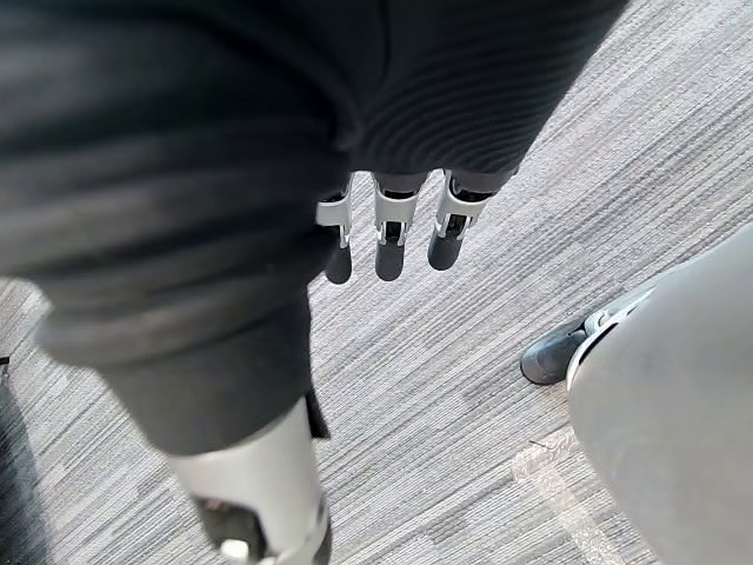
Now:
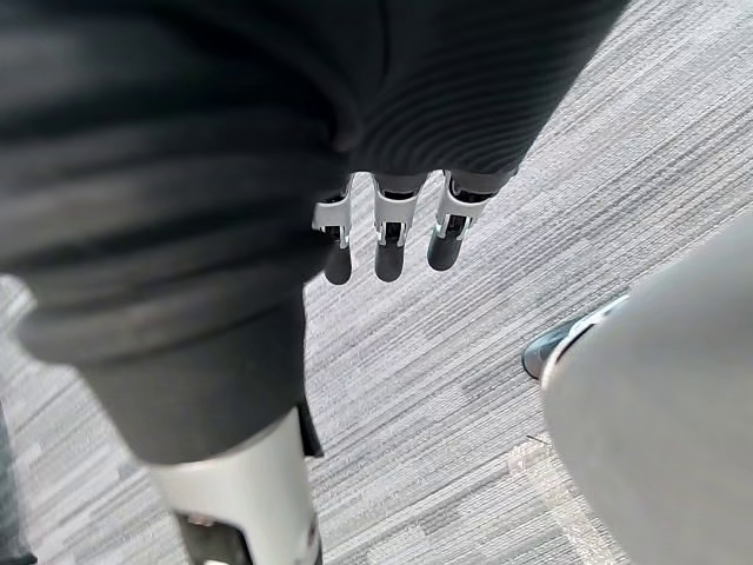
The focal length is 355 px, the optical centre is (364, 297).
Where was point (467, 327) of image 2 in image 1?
[465, 335]
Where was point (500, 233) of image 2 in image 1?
[493, 241]
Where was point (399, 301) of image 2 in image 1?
[398, 312]
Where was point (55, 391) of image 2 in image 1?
[76, 413]
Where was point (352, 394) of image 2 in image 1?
[356, 406]
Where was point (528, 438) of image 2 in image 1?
[531, 443]
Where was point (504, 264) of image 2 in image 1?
[498, 271]
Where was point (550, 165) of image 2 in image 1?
[538, 172]
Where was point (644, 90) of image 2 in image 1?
[629, 92]
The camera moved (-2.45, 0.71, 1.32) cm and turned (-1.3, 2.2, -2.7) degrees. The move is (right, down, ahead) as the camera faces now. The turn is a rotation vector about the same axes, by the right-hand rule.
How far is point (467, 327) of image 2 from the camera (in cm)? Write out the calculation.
In image 1: (465, 335)
Lens distortion: small
Without the rotation = (465, 335) rotated by (1.3, -2.2, 2.7) degrees = (449, 331)
Parallax in x = 449 - 467 = -18 px
Pixels from centre = 449 - 364 = 85 px
Depth = (focal length · move right - pixels from centre · move ahead) / parallax = (355 · (-2.45) - 85 · 1.32) / (-18) = (-869.75 - 112.2) / (-18) = -981.95 / (-18) = 54.6 cm
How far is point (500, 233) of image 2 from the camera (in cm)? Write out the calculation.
In image 1: (493, 241)
Lens distortion: small
Without the rotation = (493, 241) rotated by (1.3, -2.2, 2.7) degrees = (481, 239)
Parallax in x = 481 - 500 = -19 px
Pixels from centre = 481 - 364 = 117 px
Depth = (focal length · move right - pixels from centre · move ahead) / parallax = (355 · (-2.45) - 117 · 1.32) / (-19) = (-869.75 - 154.44) / (-19) = -1024.19 / (-19) = 53.9 cm
